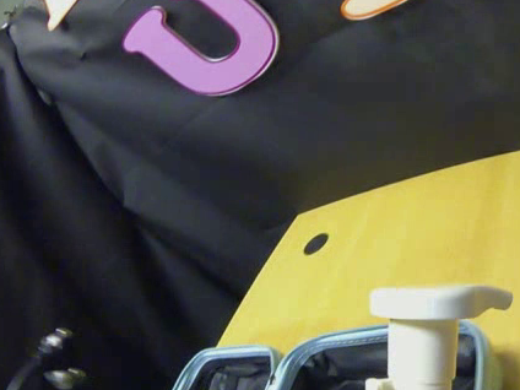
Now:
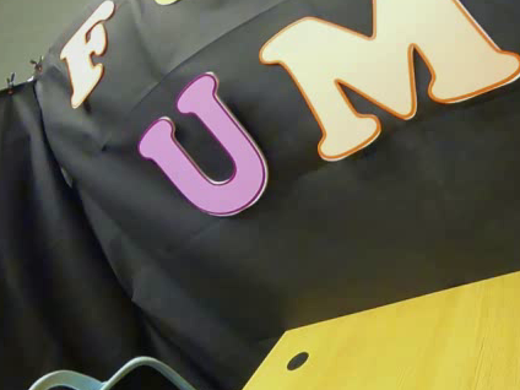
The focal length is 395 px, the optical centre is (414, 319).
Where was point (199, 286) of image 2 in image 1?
[198, 178]
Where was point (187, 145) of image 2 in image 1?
[181, 28]
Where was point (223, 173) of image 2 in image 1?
[224, 48]
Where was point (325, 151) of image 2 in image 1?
[350, 10]
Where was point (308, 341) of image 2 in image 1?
[326, 222]
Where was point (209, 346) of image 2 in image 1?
[211, 242]
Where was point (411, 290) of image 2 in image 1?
[448, 162]
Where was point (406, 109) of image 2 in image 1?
out of view
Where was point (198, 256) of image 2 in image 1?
[196, 144]
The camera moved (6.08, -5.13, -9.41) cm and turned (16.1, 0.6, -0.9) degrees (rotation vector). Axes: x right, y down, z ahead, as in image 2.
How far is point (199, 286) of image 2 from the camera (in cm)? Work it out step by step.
Match in image 1: (198, 178)
Lens distortion: too large to triangulate
Depth ≈ 88.6 cm
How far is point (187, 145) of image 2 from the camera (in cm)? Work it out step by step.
Match in image 1: (181, 28)
Lens distortion: too large to triangulate
Depth ≈ 64.4 cm
